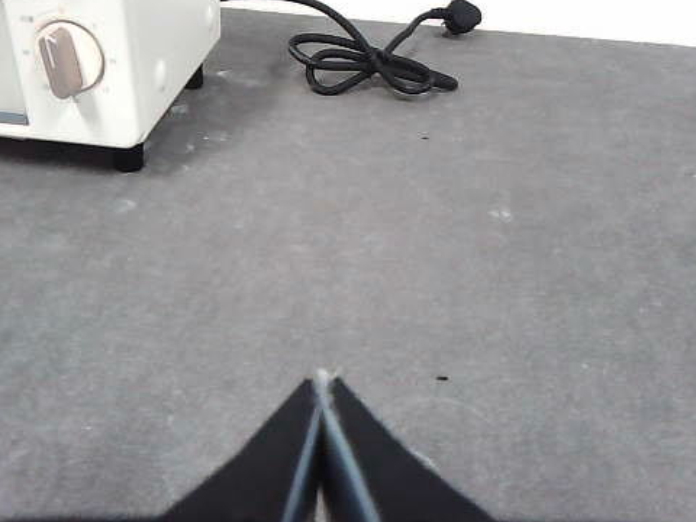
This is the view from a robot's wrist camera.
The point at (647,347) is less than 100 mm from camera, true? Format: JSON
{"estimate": false}
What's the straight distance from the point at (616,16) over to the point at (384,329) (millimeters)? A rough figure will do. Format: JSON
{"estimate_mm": 546}
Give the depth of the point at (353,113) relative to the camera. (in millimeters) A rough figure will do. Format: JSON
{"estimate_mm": 508}
